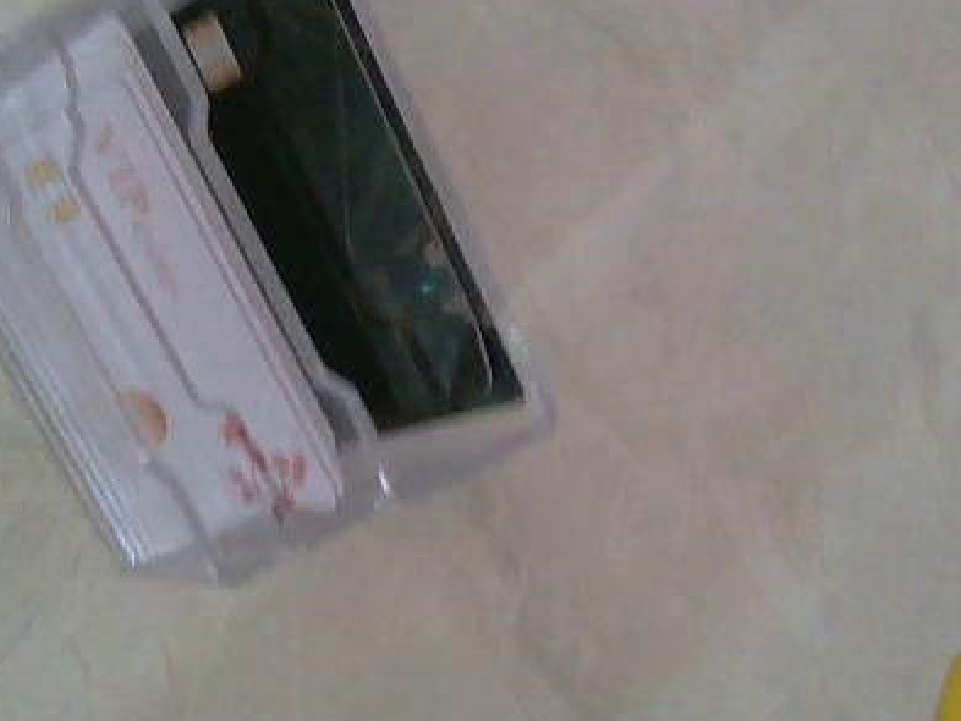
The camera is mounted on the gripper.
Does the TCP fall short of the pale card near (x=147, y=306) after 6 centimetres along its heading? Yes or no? yes
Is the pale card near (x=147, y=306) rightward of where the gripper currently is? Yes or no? no
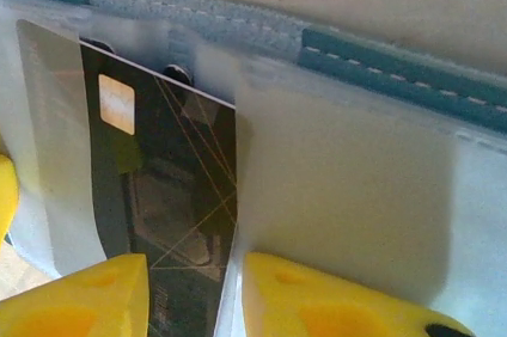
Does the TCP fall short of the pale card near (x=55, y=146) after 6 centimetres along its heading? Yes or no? no
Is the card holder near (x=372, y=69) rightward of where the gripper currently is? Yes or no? yes
